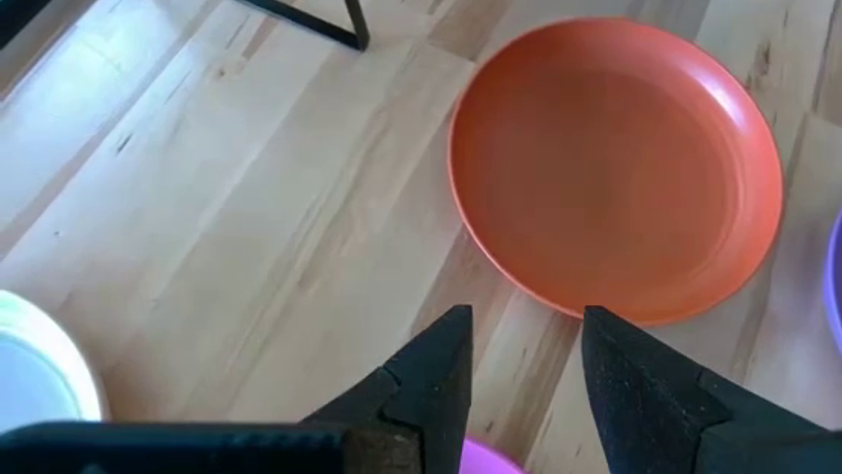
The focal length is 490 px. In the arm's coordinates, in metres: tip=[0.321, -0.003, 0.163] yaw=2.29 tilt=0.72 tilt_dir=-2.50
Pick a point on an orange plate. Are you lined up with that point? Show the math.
Orange plate: pixel (616, 178)
Spot straight below the gripper: (487, 389)
Error right in the image: about 0.081 m
Error up in the image: about 0.127 m
Image right, in the arm's axes = (cos(yaw), sin(yaw)) = (cos(2.29), sin(2.29)) = (-0.659, 0.752)
Image up, in the arm's axes = (-sin(yaw), cos(yaw)) = (-0.752, -0.659)
Move = error right * image right + error up * image up = 0.081 * (-0.659, 0.752) + 0.127 * (-0.752, -0.659) = (-0.149, -0.023) m
New position = tip + move = (0.321, -0.003) + (-0.149, -0.023) = (0.172, -0.026) m
Distance to move = sqrt((-0.149)^2 + (-0.023)^2) = 0.151 m
Lined up (within 0.02 m)? 0.151 >= 0.02, so no
